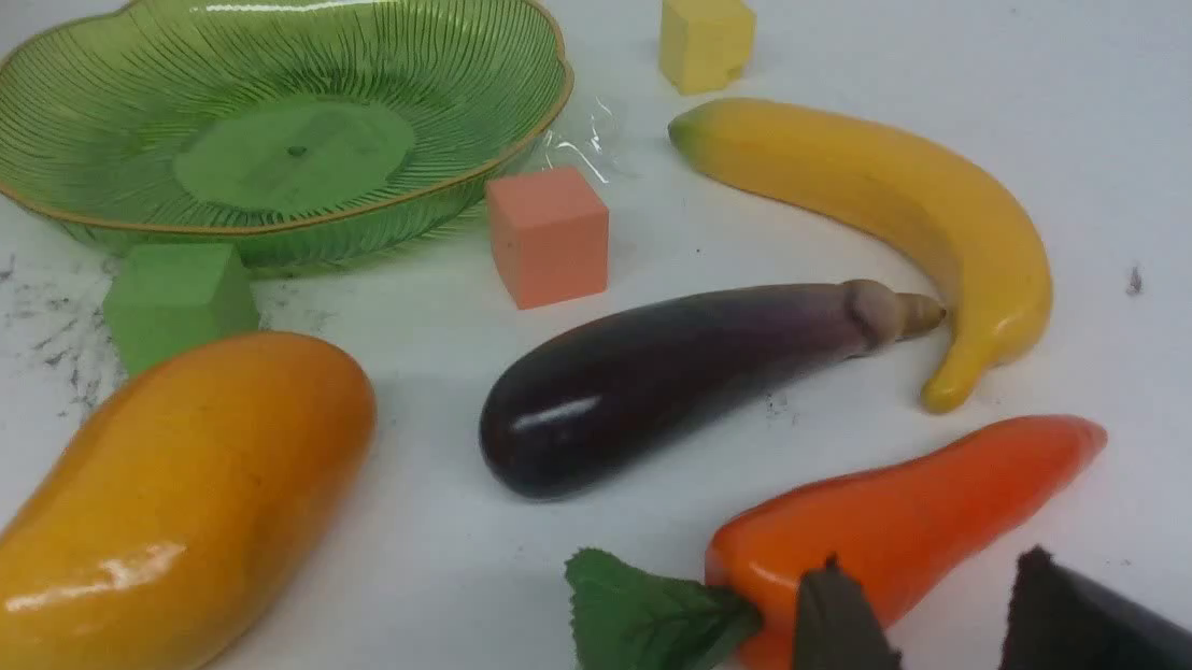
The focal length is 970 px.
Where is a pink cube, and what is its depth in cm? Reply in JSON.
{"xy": [550, 216], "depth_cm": 33.4}
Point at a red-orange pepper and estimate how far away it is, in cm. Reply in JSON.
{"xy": [908, 514], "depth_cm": 23.9}
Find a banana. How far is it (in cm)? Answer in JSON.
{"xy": [818, 159], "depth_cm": 37.4}
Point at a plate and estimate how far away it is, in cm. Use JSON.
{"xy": [292, 127], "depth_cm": 46.1}
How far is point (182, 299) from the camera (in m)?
0.310
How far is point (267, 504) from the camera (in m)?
0.239
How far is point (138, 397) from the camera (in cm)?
24.8
